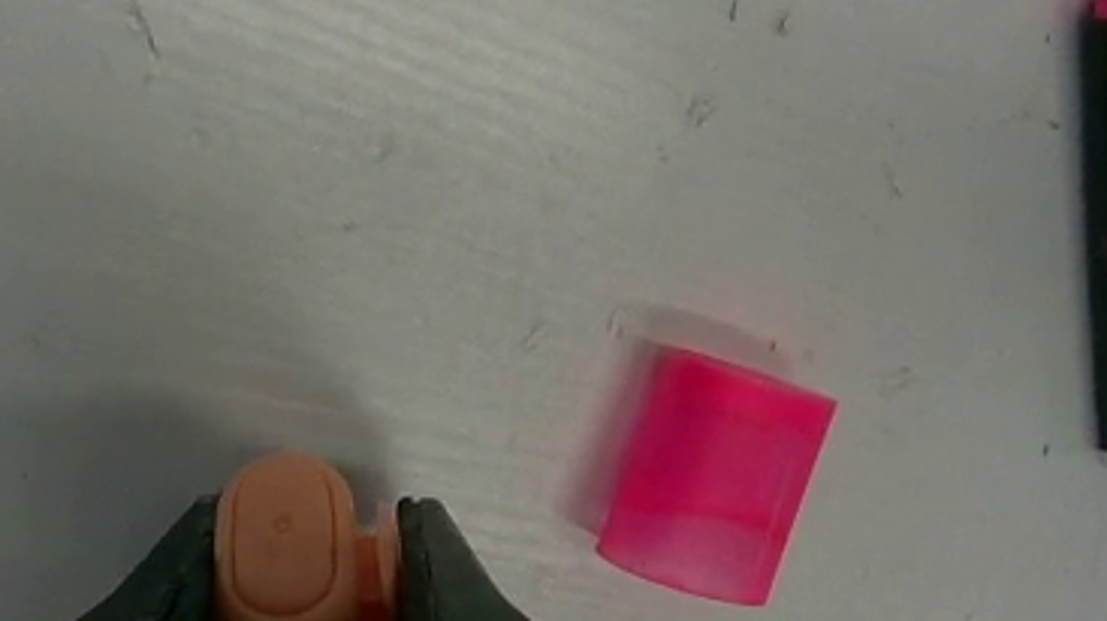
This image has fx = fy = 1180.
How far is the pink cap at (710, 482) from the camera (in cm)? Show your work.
Physical size ≈ 3.0 cm
Edges: (675, 586), (749, 372)
Size in pixels = √((749 − 675)² + (586 − 372)²) = 226 px
Distance = focal length × physical size / size in pixels = 1180 × 3.0 / 226 = 15.7 cm
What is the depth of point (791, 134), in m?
0.162
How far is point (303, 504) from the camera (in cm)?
11.8
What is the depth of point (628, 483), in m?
0.159
